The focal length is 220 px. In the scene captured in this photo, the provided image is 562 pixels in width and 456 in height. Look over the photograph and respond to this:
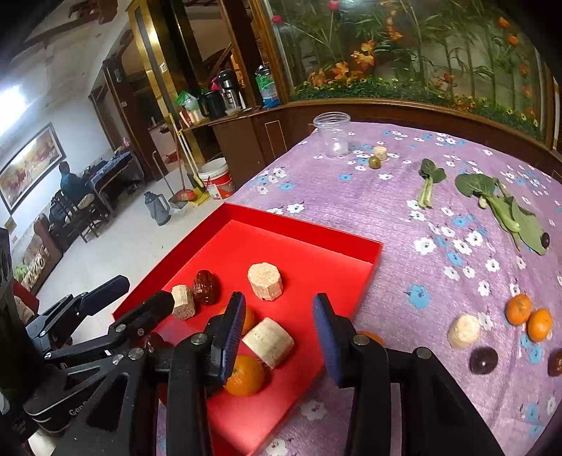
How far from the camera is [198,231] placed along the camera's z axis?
0.963 ft

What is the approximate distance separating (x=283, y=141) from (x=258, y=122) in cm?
22.6

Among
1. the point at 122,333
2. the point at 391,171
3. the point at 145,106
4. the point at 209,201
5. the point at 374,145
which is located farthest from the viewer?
the point at 145,106

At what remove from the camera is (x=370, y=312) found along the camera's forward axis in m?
0.181

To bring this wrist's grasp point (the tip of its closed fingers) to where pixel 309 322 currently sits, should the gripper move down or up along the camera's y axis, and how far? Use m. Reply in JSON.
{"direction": "down", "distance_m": 0.038}

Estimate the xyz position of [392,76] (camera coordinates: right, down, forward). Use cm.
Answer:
(64.8, -93.5, 80.8)

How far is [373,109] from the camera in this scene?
957mm

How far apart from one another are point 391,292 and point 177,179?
3149mm

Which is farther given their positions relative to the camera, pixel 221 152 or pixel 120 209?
pixel 120 209

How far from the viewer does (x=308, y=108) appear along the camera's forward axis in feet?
3.817

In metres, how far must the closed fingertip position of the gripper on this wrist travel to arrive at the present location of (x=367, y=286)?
0.090

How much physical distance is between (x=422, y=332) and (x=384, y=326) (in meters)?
0.039

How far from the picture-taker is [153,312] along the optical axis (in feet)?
0.390

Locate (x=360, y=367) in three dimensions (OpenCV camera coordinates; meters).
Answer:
(0.029, 0.044, 0.062)

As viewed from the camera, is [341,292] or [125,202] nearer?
[341,292]

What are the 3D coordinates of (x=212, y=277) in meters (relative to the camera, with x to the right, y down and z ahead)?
(-0.075, 0.041, 0.238)

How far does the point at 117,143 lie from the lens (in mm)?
3287

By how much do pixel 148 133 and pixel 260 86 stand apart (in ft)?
9.006

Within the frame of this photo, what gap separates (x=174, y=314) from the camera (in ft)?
0.682

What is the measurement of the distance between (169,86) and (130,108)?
1.785 metres

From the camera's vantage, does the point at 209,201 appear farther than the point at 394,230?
Yes

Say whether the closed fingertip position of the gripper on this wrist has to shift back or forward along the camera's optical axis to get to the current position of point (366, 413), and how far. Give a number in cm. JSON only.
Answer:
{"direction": "back", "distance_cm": 8.8}

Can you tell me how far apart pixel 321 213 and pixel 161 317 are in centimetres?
24.0

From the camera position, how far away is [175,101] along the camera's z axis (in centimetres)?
146.4

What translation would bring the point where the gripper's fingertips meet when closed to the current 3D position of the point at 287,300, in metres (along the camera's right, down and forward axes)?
(0.009, 0.022, 0.083)

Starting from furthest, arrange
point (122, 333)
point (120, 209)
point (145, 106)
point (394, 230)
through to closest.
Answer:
point (145, 106) > point (120, 209) > point (394, 230) > point (122, 333)

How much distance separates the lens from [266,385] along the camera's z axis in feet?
0.503
